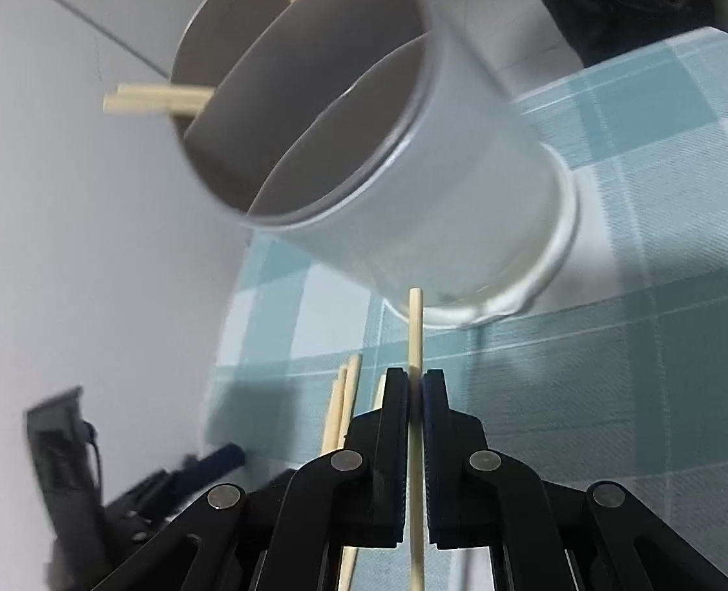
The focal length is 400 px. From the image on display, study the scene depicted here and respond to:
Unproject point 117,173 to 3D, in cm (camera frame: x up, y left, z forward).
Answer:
(34.9, 74.6, 99.3)

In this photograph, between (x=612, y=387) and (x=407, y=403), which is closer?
(x=407, y=403)

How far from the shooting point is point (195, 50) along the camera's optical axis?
0.510 ft

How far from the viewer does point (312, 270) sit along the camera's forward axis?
1.000 feet

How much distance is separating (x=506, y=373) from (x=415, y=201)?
0.087m

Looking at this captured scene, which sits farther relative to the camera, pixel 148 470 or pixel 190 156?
pixel 148 470

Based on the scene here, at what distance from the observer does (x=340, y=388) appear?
0.227 m

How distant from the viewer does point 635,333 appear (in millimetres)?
130

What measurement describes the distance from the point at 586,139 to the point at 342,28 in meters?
0.140

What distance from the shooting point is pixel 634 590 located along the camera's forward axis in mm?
38

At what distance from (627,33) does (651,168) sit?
0.692ft

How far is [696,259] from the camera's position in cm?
11.9

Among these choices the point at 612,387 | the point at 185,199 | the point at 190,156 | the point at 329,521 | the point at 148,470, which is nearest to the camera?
the point at 329,521

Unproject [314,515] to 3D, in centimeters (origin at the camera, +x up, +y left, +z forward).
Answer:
(-3.9, 1.0, 6.4)

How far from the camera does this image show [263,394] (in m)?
0.283

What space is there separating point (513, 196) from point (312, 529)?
134 mm

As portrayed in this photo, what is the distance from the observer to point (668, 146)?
5.64 inches

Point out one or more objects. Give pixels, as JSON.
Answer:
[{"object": "slim wooden chopstick", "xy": [415, 327]}]
